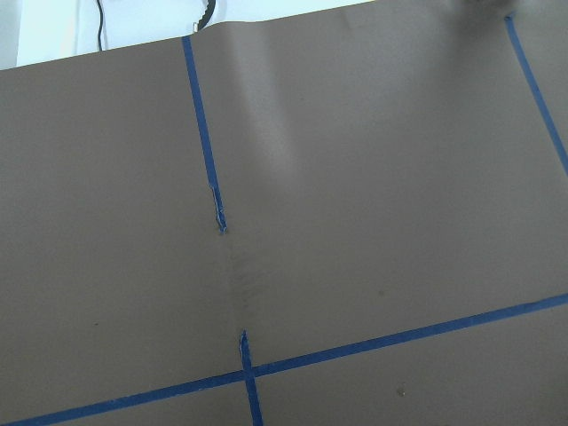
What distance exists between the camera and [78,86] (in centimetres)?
49.7

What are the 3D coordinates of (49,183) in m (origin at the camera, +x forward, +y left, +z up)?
(0.465, 0.265, 0.036)

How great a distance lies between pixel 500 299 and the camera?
17.06 inches

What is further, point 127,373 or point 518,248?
point 518,248

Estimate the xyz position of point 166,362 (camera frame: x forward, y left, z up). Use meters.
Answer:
(0.417, 0.119, -0.149)

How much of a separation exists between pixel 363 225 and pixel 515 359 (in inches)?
8.00

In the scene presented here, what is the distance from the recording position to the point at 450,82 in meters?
0.499

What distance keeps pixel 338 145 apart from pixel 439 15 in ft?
0.731

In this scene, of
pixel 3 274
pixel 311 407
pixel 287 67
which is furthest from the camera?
pixel 287 67

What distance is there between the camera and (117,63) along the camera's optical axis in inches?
19.90

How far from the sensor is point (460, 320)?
428 millimetres

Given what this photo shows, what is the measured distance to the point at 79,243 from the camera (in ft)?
1.469

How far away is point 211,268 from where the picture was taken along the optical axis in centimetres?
44.1

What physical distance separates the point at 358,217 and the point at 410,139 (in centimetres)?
11.4

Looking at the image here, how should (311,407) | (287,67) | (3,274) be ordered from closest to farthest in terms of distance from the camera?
1. (311,407)
2. (3,274)
3. (287,67)

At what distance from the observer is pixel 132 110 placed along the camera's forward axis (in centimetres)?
48.9

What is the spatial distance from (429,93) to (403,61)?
2.07 inches

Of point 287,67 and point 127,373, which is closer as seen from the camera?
point 127,373

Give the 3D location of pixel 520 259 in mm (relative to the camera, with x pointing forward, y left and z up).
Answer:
(444, -254, -48)

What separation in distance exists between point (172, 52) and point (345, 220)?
29.6cm

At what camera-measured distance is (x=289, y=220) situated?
45.5cm

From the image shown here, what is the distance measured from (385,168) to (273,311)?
0.669ft
